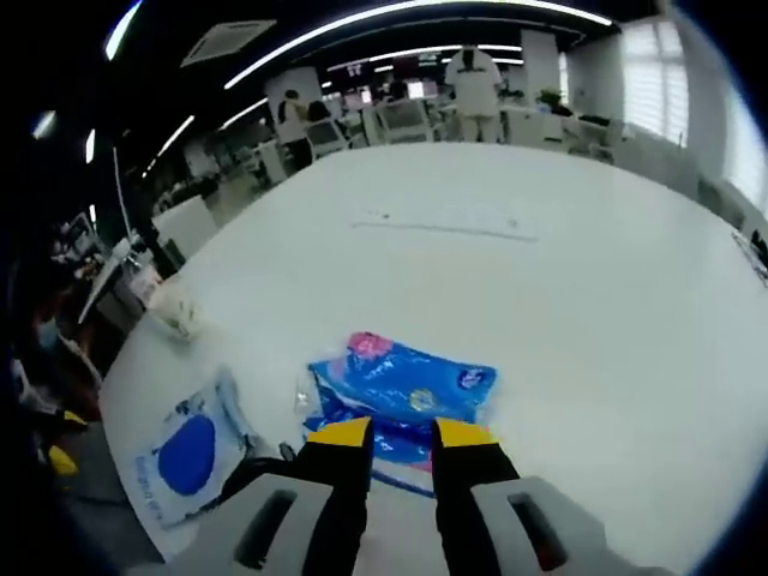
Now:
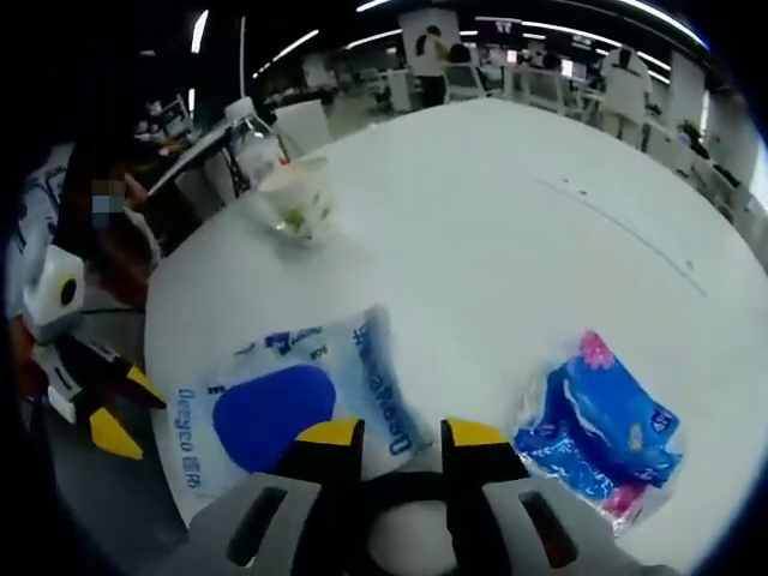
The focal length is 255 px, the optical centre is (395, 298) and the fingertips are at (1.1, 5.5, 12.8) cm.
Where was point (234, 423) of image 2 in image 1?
[171, 467]
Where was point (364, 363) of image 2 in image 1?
[221, 403]
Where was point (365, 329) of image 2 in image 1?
[218, 382]
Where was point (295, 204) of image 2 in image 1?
[170, 313]
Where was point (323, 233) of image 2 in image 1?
[195, 328]
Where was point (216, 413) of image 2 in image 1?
[160, 465]
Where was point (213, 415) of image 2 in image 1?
[158, 468]
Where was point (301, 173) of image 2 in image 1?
[170, 287]
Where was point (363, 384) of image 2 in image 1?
[223, 417]
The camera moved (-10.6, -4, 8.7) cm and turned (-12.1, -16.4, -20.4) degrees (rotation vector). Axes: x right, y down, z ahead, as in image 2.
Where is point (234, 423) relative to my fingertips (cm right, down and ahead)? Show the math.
Same point in image 1: (171, 467)
Lens distortion: too large to triangulate
Depth by eye ≈ 14.8 cm
Right of the camera ≈ -12.2 cm
Down from the camera ≈ 9.4 cm
From the fingertips = (right, down, depth) - fingertips = (-12.2, 9.4, 14.8) - (1.1, 5.5, 12.8) = (-13.3, 3.9, 2.0) cm
Would closing now pinch that exact spot? no
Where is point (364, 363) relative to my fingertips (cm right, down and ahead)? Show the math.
Same point in image 1: (221, 403)
Lens distortion: too large to triangulate
Depth by eye ≈ 16.2 cm
Right of the camera = (x - centre x) × depth / focal length = (364 - 395) × 16.2 / 255 = -2.0 cm
Down from the camera = (y - centre y) × depth / focal length = (363 - 298) × 16.2 / 255 = 4.1 cm
From the fingertips = (right, down, depth) - fingertips = (-2.0, 4.1, 16.2) - (1.1, 5.5, 12.8) = (-3.1, -1.4, 3.4) cm
Would closing now pinch that exact spot? no
